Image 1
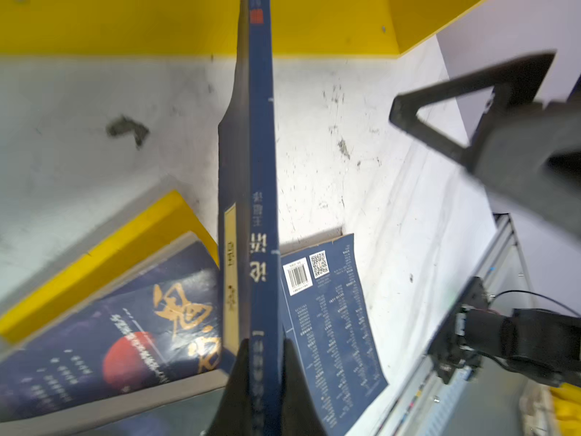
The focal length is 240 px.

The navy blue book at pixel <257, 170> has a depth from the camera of 0.08 metres.
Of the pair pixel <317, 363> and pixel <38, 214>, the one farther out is pixel <317, 363>.
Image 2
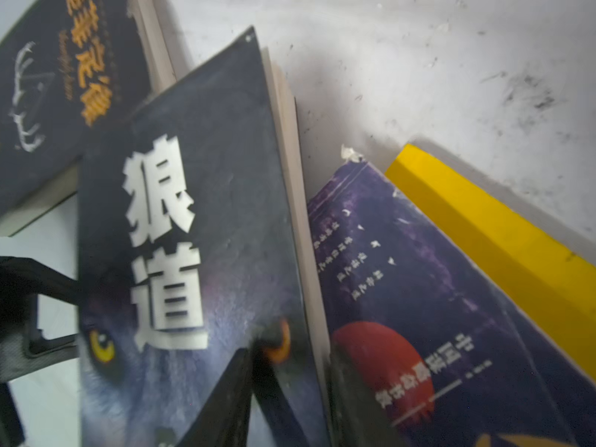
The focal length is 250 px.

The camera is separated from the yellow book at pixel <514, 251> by 0.10 metres.
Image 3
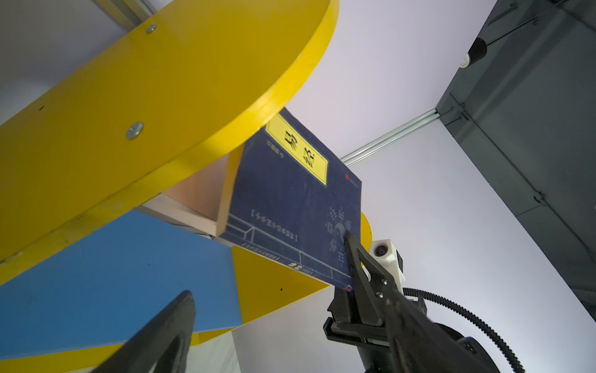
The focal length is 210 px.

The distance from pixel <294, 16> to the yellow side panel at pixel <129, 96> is 0.11 metres.
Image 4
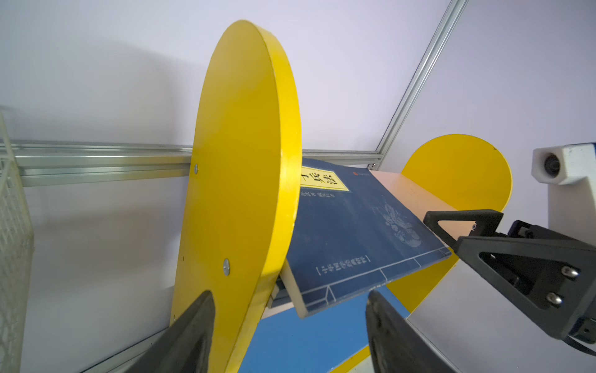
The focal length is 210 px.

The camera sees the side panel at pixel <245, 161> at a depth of 0.12 metres.
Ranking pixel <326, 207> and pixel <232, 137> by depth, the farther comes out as pixel <326, 207>.
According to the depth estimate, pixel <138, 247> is 0.32 metres from the camera.
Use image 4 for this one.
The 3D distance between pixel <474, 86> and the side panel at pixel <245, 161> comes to 0.71 metres.
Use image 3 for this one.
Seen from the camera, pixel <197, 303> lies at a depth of 0.44 metres.
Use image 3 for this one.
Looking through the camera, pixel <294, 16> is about 0.11 metres away.
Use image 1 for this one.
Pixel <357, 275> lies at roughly 0.32 metres from the camera.
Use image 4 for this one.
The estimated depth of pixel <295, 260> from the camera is 0.12 metres.
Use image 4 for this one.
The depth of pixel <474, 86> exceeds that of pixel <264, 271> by 0.45 metres.
